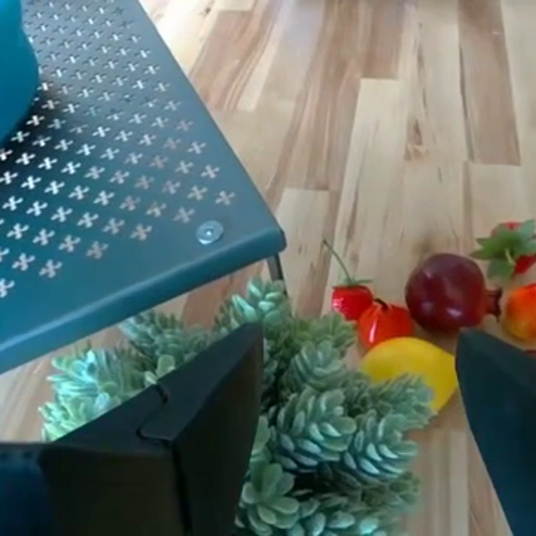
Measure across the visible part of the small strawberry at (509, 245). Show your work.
Physical span: about 3.5 cm
Opposite edges: (494, 226), (527, 269)
Span in pixels = sqrt((527 - 494)^2 + (269 - 226)^2) = 54 px
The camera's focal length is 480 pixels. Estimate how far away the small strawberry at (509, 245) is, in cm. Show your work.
Distance from the camera = focal length * physical span / span in pixels = 480 * 3.5 / 54 = 31.1 cm
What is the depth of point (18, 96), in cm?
19.5
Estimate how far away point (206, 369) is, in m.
0.08
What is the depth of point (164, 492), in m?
0.06
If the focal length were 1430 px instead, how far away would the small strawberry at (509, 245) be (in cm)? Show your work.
Distance from the camera = focal length * physical span / span in pixels = 1430 * 3.5 / 54 = 92.7 cm
